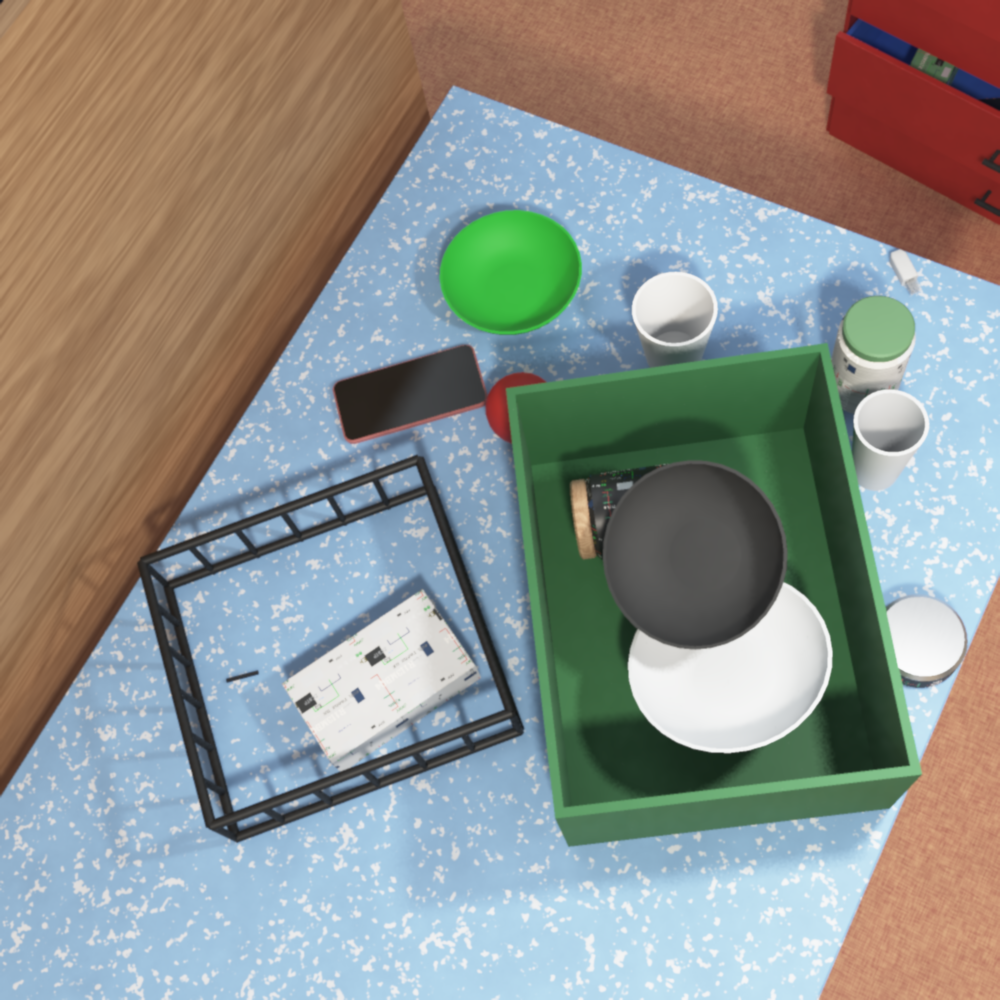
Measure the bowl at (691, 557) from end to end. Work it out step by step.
True span: about 16.5 cm
Opposite edges: (629, 620), (760, 489)
Span in pixels = sqrt((760 - 629)^2 + (620 - 489)^2) = 185 px
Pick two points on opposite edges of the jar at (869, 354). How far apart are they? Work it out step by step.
True span: about 7.0 cm
Opposite edges: (835, 342), (905, 367)
Span in pixels = sqrt((905 - 835)^2 + (367 - 342)^2) = 74 px
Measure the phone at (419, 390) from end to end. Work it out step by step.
True span: about 16.0 cm
Opposite edges: (338, 414), (480, 373)
Span in pixels = sqrt((480 - 338)^2 + (414 - 373)^2) = 148 px
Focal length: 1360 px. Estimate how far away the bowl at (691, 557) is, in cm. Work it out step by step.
Depth = focal length * true span / span in pixels = 1360 * 16.5 / 185 = 121.3 cm
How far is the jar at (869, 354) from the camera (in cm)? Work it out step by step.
Depth = focal length * true span / span in pixels = 1360 * 7.0 / 74 = 128.6 cm
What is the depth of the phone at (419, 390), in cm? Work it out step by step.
Depth = focal length * true span / span in pixels = 1360 * 16.0 / 148 = 147.0 cm
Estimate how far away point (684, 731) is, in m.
1.217
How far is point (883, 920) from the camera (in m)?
2.044
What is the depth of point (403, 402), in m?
1.462
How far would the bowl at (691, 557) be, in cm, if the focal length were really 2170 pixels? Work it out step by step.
Depth = focal length * true span / span in pixels = 2170 * 16.5 / 185 = 193.5 cm
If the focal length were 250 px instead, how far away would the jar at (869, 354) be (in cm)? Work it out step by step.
Depth = focal length * true span / span in pixels = 250 * 7.0 / 74 = 23.6 cm
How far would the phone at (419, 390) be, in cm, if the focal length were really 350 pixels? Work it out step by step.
Depth = focal length * true span / span in pixels = 350 * 16.0 / 148 = 37.8 cm
